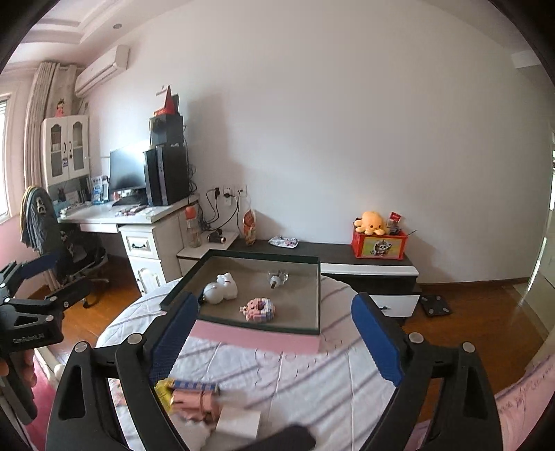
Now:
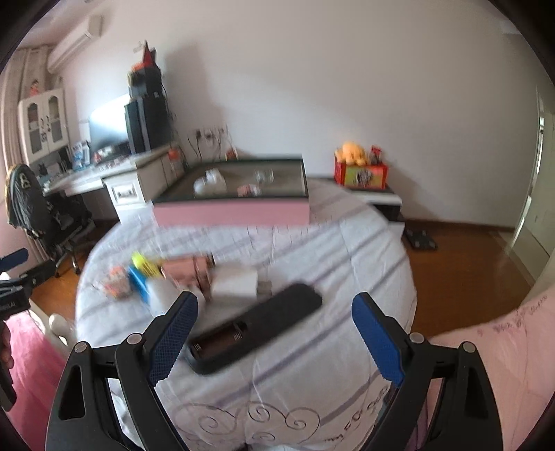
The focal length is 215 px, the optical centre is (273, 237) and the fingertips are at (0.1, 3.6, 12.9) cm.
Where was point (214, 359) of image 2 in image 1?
out of view
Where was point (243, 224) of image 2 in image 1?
[251, 347]
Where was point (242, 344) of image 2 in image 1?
out of view
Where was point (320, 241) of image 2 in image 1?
[326, 376]
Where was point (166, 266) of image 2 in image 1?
[175, 396]
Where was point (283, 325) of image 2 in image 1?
out of view
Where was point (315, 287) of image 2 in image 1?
[311, 430]
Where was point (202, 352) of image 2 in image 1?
out of view
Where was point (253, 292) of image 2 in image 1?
[253, 435]
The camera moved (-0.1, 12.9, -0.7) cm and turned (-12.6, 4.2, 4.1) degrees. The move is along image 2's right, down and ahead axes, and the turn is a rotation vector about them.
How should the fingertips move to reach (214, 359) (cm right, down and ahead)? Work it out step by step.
Same point in image 1: out of view, so can't triangulate
Depth ≈ 16.0 cm
Right of the camera ≈ -5.1 cm
Down from the camera ≈ 10.6 cm
From the fingertips = (right, down, depth) - fingertips = (-5.1, 10.6, 16.0) - (0.1, 3.6, 12.9) = (-5.2, 7.0, 3.1) cm
Between the fingers? no
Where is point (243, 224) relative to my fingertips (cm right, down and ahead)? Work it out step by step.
Same point in image 1: (251, 347)
Lens distortion: too large to triangulate
Depth ≈ 35.0 cm
Right of the camera = (x - centre x) * depth / focal length = (243 - 273) * 35.0 / 215 = -4.9 cm
Down from the camera = (y - centre y) * depth / focal length = (224 - 237) * 35.0 / 215 = -2.1 cm
From the fingertips = (right, down, depth) - fingertips = (-4.9, -2.1, 35.0) - (0.1, 3.6, 12.9) = (-5.0, -5.7, 22.1) cm
Between the fingers? no
